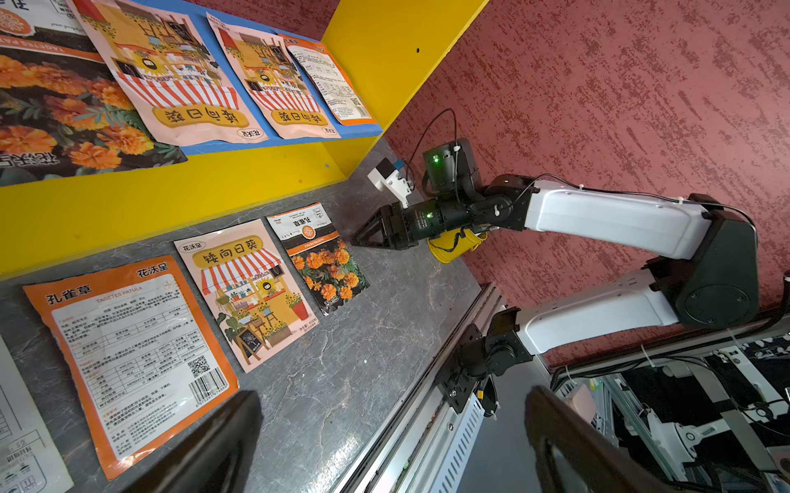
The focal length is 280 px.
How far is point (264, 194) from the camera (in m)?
0.445
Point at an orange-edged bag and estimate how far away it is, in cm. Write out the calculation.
Pixel: (152, 372)
Edges: (102, 270), (174, 435)
Span in the image = sqrt((174 - 102)^2 + (435 - 270)^2) = 180 px
Actual span ≈ 17.0 cm
Depth = focal length * actual span / span in the image = 280 * 17.0 / 180 = 26.4 cm
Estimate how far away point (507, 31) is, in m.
0.647
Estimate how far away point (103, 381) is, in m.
0.247
